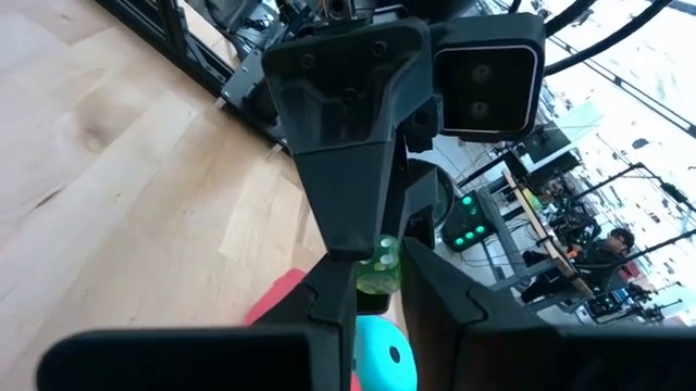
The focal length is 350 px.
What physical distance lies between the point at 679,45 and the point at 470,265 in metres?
3.193

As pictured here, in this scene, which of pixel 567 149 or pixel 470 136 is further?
pixel 567 149

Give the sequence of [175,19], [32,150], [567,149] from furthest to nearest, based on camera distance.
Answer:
[567,149], [175,19], [32,150]

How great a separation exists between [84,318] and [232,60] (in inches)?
17.12

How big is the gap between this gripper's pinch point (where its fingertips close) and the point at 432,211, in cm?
6.9

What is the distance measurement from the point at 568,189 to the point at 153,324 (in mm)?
4175

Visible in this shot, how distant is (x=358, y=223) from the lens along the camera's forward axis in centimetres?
10.2

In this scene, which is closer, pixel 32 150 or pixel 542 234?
pixel 32 150

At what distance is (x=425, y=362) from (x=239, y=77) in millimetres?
527

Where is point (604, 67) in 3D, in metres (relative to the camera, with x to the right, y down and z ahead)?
(3.008, -1.460, 4.086)

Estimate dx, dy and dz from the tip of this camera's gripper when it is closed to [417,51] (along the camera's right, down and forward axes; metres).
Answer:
(0.014, -0.068, 0.014)

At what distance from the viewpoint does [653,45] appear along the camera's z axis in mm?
3842

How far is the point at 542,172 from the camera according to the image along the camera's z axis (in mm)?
3652

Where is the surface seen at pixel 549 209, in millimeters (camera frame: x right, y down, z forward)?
(1992, 159, 3444)

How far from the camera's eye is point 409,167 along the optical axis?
162 mm

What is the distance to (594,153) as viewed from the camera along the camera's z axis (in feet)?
12.354

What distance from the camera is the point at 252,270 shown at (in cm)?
38.3

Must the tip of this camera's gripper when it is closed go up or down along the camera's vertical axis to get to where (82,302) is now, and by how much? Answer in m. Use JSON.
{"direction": "down", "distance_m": 0.060}

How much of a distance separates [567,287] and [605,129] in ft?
6.057

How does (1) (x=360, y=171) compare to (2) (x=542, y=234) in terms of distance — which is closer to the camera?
(1) (x=360, y=171)

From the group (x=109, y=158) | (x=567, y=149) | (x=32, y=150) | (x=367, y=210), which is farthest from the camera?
(x=567, y=149)

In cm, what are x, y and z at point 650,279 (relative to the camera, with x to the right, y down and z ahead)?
(279.1, 79.7, 321.0)

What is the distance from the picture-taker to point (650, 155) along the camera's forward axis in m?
3.473

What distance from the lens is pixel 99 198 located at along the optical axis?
0.984 feet

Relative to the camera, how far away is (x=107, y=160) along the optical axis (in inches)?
12.79

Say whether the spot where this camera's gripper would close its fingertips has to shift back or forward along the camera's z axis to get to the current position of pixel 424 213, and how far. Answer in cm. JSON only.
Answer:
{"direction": "forward", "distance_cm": 5.8}

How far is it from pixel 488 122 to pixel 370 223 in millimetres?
112
